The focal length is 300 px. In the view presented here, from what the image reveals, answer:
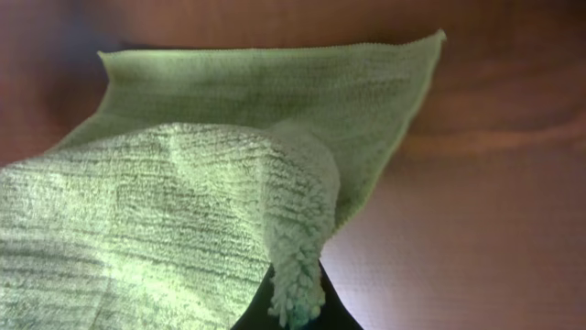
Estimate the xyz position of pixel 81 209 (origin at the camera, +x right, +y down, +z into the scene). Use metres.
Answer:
(-0.128, 0.028, 0.180)

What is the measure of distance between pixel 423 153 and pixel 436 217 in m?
0.047

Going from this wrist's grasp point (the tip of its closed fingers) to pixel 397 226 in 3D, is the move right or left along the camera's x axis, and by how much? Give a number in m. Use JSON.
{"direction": "right", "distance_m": 0.080}

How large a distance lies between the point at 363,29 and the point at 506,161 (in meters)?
0.136

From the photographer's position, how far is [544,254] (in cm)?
19.4

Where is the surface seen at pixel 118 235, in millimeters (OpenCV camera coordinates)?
(-105, 43, 180)

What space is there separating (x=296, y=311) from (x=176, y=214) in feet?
0.429

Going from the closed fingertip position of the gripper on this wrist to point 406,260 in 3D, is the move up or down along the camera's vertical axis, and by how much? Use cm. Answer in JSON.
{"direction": "down", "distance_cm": 3.7}

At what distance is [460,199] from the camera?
8.18 inches

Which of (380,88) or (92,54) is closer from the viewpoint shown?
(380,88)

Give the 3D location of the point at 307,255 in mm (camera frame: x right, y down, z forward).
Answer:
(5, 26, 83)

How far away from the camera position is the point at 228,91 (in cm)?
25.9

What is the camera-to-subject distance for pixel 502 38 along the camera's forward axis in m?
0.196

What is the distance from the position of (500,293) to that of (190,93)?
28.9 cm

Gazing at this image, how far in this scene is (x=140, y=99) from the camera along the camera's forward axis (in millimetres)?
286

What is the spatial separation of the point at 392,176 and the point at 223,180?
5.00 inches

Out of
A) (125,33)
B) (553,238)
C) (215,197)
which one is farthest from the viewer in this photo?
(125,33)

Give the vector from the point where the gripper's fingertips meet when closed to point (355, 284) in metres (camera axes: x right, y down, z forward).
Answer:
(0.052, 0.060, 0.138)

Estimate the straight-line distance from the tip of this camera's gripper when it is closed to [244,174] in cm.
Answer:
6.6

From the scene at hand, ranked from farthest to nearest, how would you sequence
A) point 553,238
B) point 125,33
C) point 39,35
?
point 39,35 > point 125,33 > point 553,238

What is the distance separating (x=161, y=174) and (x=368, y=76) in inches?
6.28

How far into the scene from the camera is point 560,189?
18.9cm

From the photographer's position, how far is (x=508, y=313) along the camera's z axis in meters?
0.202

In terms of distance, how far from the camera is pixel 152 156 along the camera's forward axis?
0.583 feet

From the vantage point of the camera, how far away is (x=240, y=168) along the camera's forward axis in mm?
151

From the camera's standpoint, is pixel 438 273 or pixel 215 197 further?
pixel 438 273

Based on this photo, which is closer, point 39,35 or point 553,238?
point 553,238
